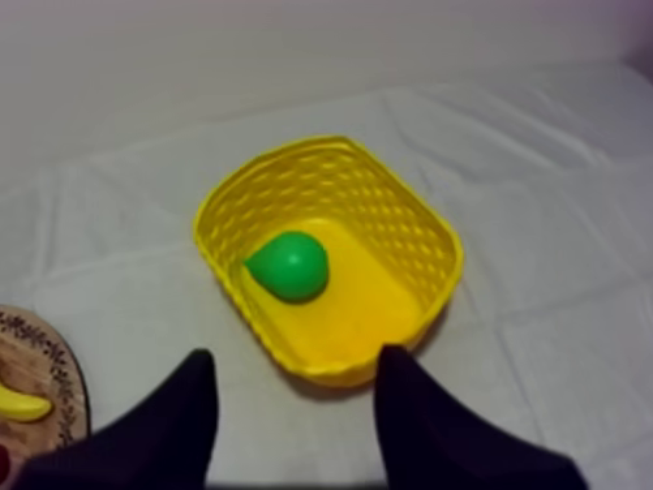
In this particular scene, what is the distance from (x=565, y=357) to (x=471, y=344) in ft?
0.32

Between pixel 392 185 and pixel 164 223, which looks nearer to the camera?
pixel 392 185

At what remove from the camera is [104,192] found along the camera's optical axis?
58.7 centimetres

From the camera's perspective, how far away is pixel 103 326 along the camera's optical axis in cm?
48.6

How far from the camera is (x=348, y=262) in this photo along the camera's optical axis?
0.51 metres

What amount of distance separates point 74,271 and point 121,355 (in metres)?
0.13

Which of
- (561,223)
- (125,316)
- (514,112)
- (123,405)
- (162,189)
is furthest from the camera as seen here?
(514,112)

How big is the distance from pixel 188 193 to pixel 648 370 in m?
0.54

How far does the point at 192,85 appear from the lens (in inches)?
23.59

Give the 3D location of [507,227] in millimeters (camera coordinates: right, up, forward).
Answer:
(198, 19, 530)

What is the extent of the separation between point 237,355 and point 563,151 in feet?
1.52

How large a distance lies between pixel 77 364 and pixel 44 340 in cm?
4.8

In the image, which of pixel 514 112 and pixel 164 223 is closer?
pixel 164 223

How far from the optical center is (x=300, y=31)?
0.58 m

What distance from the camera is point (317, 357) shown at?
45.7 cm

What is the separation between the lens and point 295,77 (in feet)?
2.06

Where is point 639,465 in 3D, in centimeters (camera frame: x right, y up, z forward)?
(29.3, -20.6, 37.5)

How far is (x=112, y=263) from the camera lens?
52.7 centimetres

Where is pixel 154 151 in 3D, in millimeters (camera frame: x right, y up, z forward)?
(-221, 120, 620)

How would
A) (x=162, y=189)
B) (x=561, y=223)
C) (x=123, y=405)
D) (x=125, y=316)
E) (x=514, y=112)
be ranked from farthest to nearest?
1. (x=514, y=112)
2. (x=162, y=189)
3. (x=561, y=223)
4. (x=125, y=316)
5. (x=123, y=405)

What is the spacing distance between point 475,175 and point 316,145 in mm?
208

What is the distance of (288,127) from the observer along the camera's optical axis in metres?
0.63

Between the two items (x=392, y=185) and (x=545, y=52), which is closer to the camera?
(x=392, y=185)
